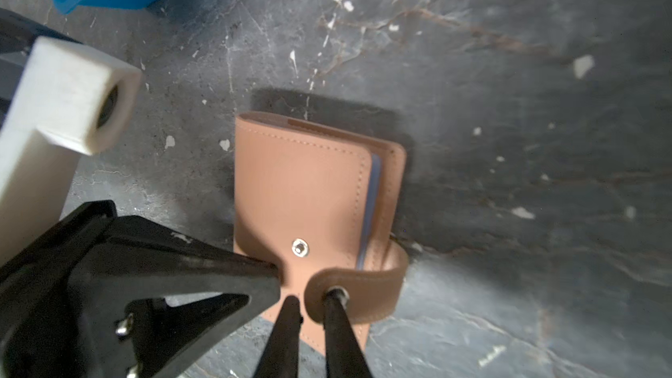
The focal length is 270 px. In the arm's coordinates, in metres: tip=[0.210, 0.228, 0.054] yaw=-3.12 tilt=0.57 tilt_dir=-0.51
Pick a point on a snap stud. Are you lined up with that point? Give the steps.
Snap stud: pixel (299, 247)
Where the gripper would land: (310, 309)
Offset right in the picture ≈ -0.020 m
Offset up in the picture ≈ 0.005 m
Picture right, in the arm's axes = (cos(yaw), sin(yaw)) = (cos(-3.12), sin(-3.12)) = (-1.000, -0.022)
Picture up, in the arm's axes = (-sin(yaw), cos(yaw)) = (0.022, -1.000)
Move = offset right × picture right + offset up × picture up = -0.020 × (-1.000, -0.022) + 0.005 × (0.022, -1.000) = (0.020, -0.005) m
Target = tip + move = (0.210, 0.228) + (0.020, -0.005) = (0.230, 0.223) m
Length of the move = √(0.020² + (-0.005)²) = 0.021 m
Lined up (within 0.02 m)? 0.021 ≥ 0.02, so no
